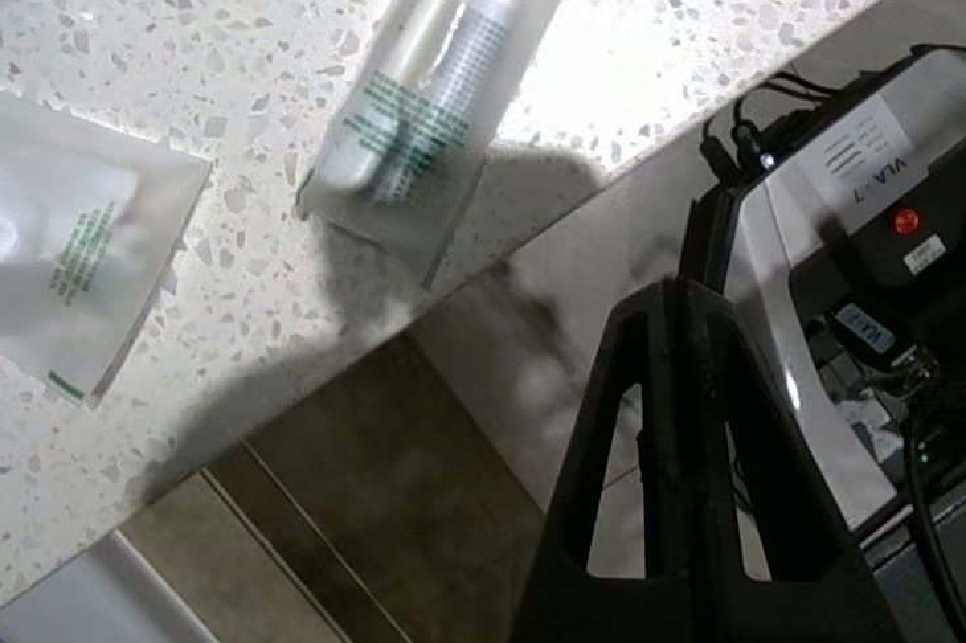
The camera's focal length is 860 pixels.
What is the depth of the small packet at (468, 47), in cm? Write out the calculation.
True size ≈ 3.3 cm
Edges: (390, 9), (522, 74)
Size in pixels = sqrt((522 - 390)^2 + (74 - 9)^2) = 147 px
Distance = focal length * true size / size in pixels = 860 * 3.3 / 147 = 19.3 cm
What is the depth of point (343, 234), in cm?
21.6
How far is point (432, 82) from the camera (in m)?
0.196
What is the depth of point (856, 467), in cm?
91.7
